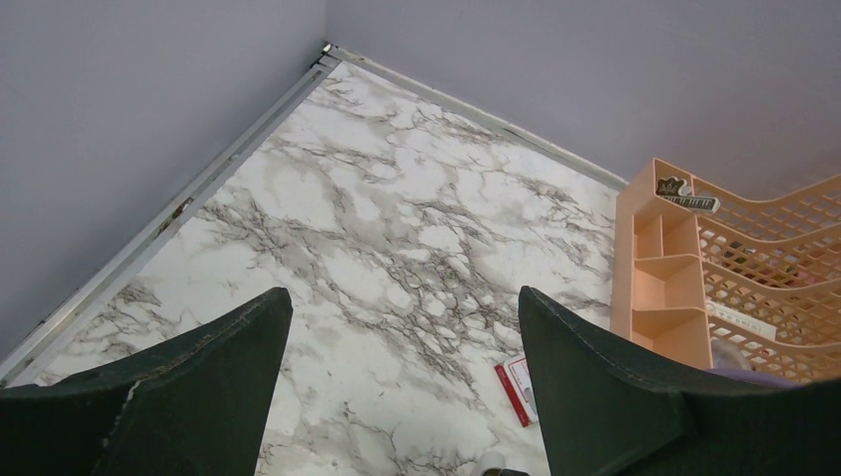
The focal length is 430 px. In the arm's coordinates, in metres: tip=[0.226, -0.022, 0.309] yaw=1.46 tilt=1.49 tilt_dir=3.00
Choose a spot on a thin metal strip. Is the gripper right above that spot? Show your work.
Thin metal strip: at (33, 354)
Going straight down, the gripper lands at: (329, 449)
Gap right in the picture ≈ -0.266 m
Gap up in the picture ≈ 0.070 m
Picture right, in the arm's axes = (cos(yaw), sin(yaw)) = (cos(1.46), sin(1.46)) = (0.111, 0.994)
Picture up, in the arm's axes = (-sin(yaw), cos(yaw)) = (-0.994, 0.111)
Move = gap right * picture right + gap up * picture up = -0.266 * (0.111, 0.994) + 0.070 * (-0.994, 0.111) = (-0.099, -0.257) m
New position = tip + move = (0.226, -0.022) + (-0.099, -0.257) = (0.127, -0.279) m
Distance to move = sqrt((-0.099)^2 + (-0.257)^2) = 0.275 m
Lined up (within 0.02 m)? 0.275 >= 0.02, so no
